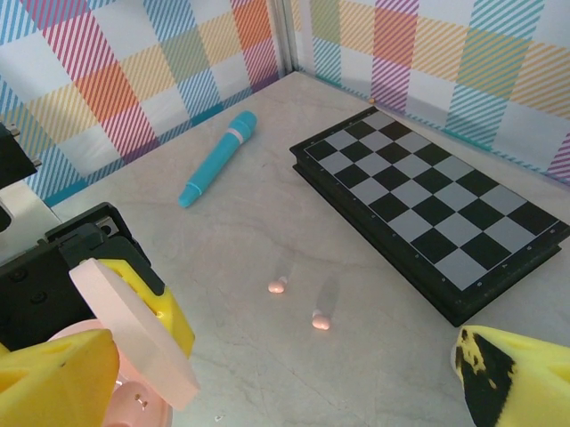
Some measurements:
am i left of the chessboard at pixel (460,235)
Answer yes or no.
Yes.

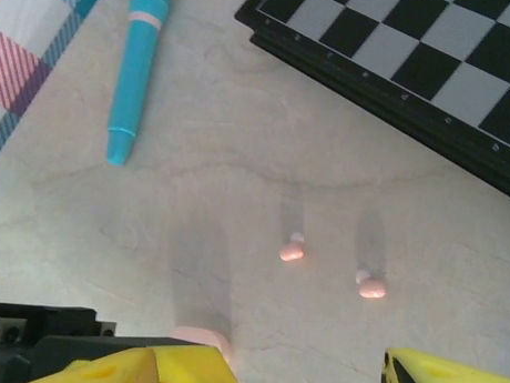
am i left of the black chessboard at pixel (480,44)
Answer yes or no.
Yes.

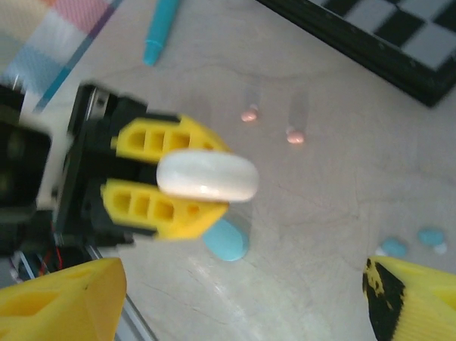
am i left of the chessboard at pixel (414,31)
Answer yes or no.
Yes.

